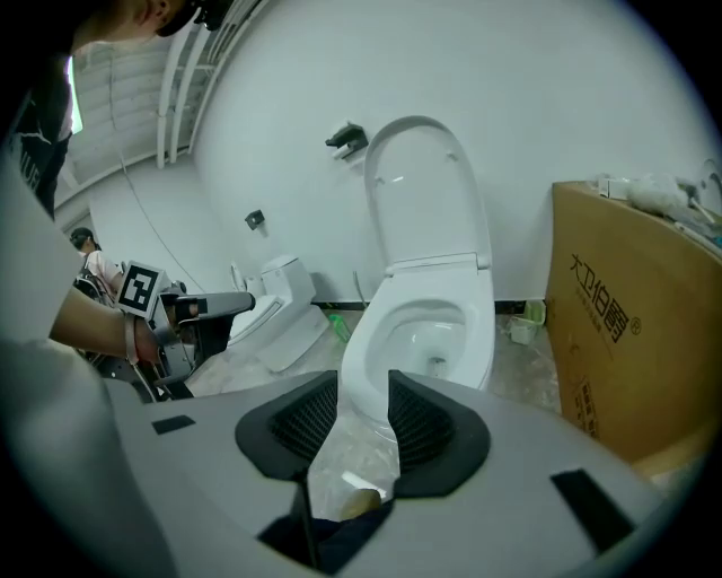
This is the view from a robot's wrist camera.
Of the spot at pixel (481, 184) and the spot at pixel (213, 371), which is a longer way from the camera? The spot at pixel (213, 371)
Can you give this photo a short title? Gripper facing an open toilet
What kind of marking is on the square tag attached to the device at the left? A black-and-white blocky pattern
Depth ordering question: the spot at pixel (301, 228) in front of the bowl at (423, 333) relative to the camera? No
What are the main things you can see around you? I can see two white toilets, a large cardboard box, black gripper fingers, and people on the left, one with a device that has a square marker on it.
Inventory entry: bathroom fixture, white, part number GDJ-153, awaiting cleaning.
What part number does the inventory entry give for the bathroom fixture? The part number given is GDJ-153.
